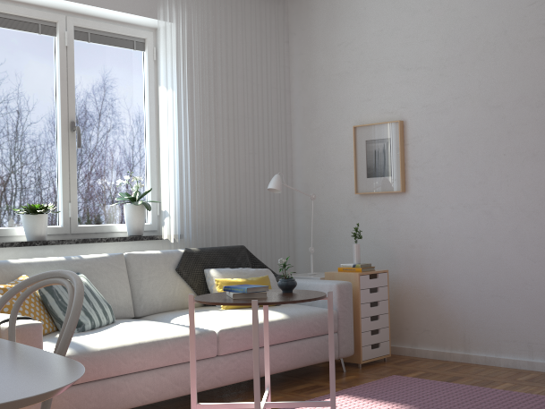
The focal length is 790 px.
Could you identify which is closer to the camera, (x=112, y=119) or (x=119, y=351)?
(x=119, y=351)

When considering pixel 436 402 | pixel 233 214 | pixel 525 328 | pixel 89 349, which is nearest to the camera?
pixel 89 349

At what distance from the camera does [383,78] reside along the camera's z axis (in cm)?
591

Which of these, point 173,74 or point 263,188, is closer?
point 173,74

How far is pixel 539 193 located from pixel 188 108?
2.48 m

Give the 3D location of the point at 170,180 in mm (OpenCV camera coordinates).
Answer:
(-705, -167, 5515)

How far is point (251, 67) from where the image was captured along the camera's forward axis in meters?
6.12

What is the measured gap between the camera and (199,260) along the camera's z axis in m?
5.31

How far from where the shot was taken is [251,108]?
6.11 m

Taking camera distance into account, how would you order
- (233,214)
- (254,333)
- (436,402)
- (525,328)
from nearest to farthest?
(254,333)
(436,402)
(525,328)
(233,214)

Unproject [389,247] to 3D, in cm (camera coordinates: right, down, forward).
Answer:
(87, 32, 589)

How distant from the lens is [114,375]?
153 inches

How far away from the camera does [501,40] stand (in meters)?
5.24

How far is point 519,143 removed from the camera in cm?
516

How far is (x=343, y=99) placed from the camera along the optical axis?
618 cm

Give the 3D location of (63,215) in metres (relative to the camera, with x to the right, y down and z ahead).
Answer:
(-1.37, 0.07, 5.25)

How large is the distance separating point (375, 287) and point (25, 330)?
279cm

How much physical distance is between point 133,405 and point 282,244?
8.45 ft

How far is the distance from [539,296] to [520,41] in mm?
1669

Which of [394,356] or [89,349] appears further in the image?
[394,356]

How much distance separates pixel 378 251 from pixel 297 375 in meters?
1.26

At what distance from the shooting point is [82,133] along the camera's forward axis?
17.8 feet

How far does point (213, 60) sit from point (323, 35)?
39.9 inches
